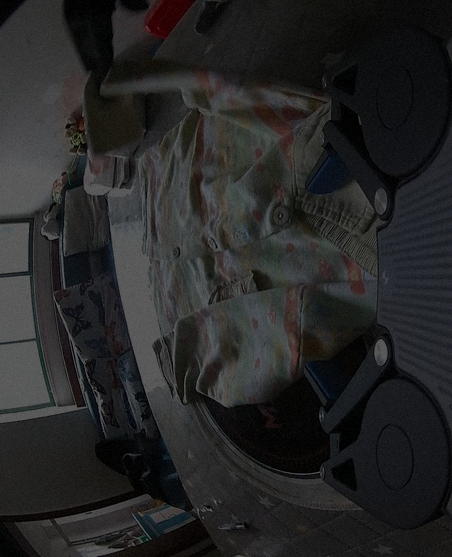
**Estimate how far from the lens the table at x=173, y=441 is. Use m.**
0.399 m

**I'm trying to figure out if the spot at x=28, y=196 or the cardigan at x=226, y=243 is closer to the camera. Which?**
the cardigan at x=226, y=243

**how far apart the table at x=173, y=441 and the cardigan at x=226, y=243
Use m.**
0.394 m

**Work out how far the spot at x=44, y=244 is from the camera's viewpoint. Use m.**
2.135 m

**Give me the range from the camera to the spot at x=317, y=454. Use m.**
0.183 m

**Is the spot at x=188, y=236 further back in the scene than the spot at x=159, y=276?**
no

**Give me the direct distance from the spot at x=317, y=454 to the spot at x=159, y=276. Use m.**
0.288 m

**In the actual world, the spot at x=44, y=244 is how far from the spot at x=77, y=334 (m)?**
1.385 m

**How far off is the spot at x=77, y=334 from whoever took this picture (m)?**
1.480 m

